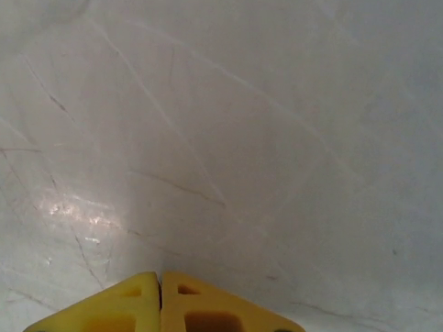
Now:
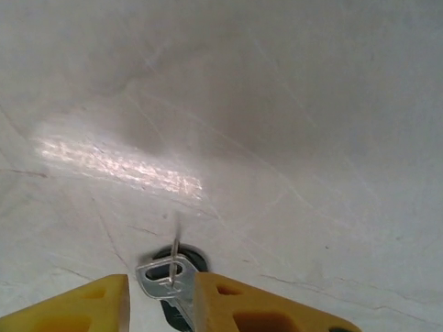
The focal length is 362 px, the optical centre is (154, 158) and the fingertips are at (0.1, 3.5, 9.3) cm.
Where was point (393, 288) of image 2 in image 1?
out of view
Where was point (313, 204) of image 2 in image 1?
[363, 176]
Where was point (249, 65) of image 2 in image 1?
out of view
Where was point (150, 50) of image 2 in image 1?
out of view
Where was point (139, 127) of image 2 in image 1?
[109, 68]
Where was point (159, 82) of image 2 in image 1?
out of view
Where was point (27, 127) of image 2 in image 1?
out of view
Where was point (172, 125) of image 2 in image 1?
[152, 60]
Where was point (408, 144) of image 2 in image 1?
out of view
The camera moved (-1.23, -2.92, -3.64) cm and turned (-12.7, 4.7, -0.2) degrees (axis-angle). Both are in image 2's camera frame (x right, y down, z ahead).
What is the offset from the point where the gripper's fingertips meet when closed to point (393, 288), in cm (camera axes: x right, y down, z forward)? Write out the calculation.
Match in image 1: out of view, so can't triangulate
Estimated depth: about 13.5 cm
Right of the camera: about 9.1 cm
Down from the camera: about 4.9 cm
From the fingertips = (right, down, depth) - fingertips = (9.1, 4.9, 13.5) - (0.1, 3.5, 9.3) = (9.0, 1.4, 4.2) cm
Between the fingers? no
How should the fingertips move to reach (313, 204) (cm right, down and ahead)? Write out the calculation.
Match in image 1: (363, 176)
Lens distortion: small
Corrected for the turn = (363, 176) rotated by (12.7, -4.7, 0.2) degrees = (328, 97)
Parallax in y = 97 - 204 = -107 px
Pixels from centre = 97 - 158 = -61 px
Depth = (focal length * move down - pixels from centre * move ahead) / parallax = (362 * (-2.92) - (-61) * (-3.64)) / (-107) = (-1057.04 - 222.04) / (-107) = -1279.08 / (-107) = 12.0 cm
Right of the camera = (x - centre x) * depth / focal length = (313 - 154) * 12.0 / 362 = 5.3 cm
Down from the camera = (y - centre y) * depth / focal length = (204 - 158) * 12.0 / 362 = 1.5 cm
From the fingertips = (right, down, depth) - fingertips = (5.3, 1.5, 12.0) - (0.1, 3.5, 9.3) = (5.2, -2.0, 2.7) cm
Between the fingers? no
